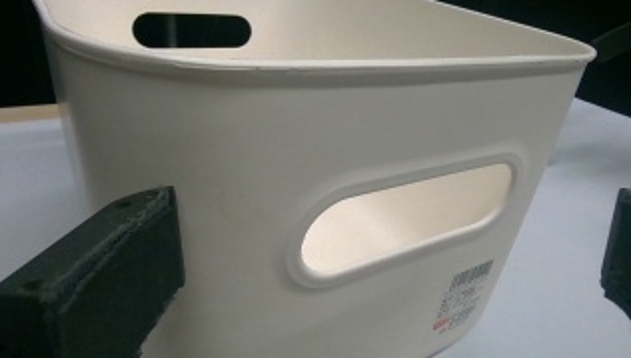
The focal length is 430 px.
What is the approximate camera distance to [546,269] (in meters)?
0.284

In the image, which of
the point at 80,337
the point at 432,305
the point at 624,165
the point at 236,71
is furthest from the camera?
the point at 624,165

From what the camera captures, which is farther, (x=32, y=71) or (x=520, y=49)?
(x=32, y=71)

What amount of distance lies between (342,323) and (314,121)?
0.084 meters

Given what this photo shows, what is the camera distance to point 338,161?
11.4 cm

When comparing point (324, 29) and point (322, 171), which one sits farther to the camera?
point (324, 29)

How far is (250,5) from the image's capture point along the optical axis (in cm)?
33.6

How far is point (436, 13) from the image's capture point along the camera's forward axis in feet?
0.781

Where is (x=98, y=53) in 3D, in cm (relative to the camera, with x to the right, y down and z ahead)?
(-4.4, -2.6, 9.2)

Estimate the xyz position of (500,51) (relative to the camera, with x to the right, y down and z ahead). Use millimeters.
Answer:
(91, -63, 206)

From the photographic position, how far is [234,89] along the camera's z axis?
3.62 inches

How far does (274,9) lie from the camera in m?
0.343

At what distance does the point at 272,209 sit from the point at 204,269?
2.4cm

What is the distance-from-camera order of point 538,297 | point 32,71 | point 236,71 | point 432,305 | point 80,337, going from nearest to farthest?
1. point 80,337
2. point 236,71
3. point 432,305
4. point 538,297
5. point 32,71

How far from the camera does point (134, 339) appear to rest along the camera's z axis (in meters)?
0.075

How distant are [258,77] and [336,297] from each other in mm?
83

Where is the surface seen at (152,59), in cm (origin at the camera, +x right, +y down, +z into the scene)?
(-3.2, -2.4, 8.8)

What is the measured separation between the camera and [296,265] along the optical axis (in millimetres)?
127

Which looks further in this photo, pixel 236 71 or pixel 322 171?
pixel 322 171

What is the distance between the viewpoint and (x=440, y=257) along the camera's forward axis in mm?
166

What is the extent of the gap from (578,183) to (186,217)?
1.371ft

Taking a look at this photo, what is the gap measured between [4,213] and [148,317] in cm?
28.8

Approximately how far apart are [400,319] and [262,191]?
0.099 metres
